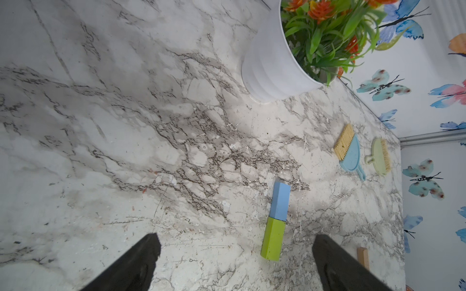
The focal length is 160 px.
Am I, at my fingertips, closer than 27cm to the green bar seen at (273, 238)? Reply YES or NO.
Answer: YES.
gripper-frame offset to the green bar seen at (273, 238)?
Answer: Right: 6.4cm, down: 16.2cm, forward: 11.8cm.
